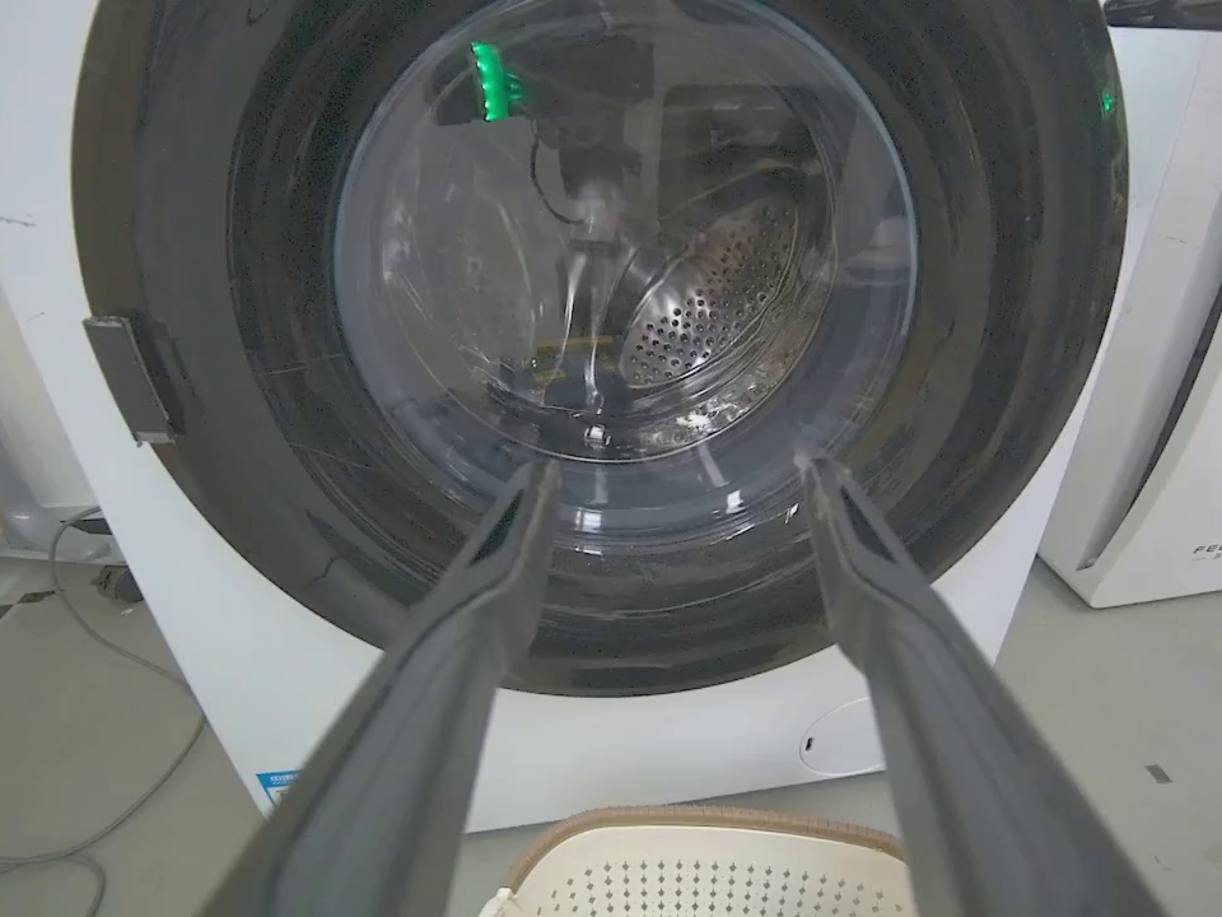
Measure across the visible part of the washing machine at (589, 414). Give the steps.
True span ≈ 55.9 cm
Edges: (59, 414), (1077, 414)
Span in the image = 1077 - 59 = 1018 px
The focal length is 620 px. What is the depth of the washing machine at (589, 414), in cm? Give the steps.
Distance = focal length · true span / span in the image = 620 · 55.9 / 1018 = 34.0 cm
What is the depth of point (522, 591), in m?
0.09
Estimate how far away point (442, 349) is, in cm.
35.8
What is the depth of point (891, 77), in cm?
29.2
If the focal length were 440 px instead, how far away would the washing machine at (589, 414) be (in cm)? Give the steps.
Distance = focal length · true span / span in the image = 440 · 55.9 / 1018 = 24.2 cm
